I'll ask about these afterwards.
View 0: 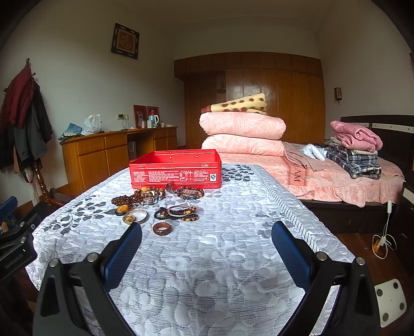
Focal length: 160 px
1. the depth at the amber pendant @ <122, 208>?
27.7 cm
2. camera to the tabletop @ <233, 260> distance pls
16.6 cm
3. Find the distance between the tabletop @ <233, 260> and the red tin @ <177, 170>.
26.7 cm
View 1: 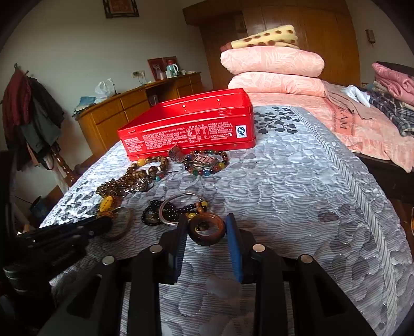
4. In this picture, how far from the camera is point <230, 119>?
22.4 cm
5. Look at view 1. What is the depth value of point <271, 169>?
19.1 cm
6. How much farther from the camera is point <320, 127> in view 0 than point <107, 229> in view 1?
272.0 cm
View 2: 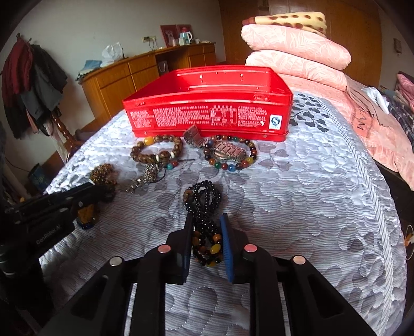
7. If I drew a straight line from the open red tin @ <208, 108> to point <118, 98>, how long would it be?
155.0 cm
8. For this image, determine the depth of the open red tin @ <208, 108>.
19.1 cm
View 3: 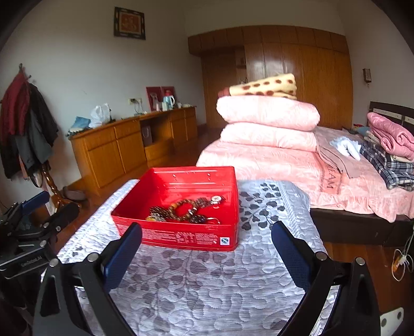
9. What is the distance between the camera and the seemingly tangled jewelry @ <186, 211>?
36.6 cm
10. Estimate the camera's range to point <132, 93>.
209.4 cm
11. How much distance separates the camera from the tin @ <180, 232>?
24.6 cm
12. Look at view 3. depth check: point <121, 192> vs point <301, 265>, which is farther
point <121, 192>
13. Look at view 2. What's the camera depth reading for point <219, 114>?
19.3 cm
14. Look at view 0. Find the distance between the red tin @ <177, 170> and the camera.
38.9 cm
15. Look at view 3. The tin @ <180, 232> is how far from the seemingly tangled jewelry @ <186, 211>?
12.0 cm
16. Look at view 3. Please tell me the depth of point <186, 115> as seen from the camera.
268.7 cm
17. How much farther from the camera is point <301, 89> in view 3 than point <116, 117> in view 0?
35.7 cm
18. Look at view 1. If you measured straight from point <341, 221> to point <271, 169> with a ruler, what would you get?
10.8 cm
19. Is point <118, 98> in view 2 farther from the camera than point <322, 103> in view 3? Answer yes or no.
no
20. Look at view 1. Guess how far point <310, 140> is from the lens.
23.6 cm
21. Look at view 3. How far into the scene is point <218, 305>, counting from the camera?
16.2 cm
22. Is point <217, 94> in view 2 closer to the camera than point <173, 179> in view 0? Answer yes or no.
yes
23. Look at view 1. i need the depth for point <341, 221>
10.4 cm
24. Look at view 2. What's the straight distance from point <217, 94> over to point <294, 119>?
15.5 cm
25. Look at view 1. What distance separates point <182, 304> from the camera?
8.2 cm
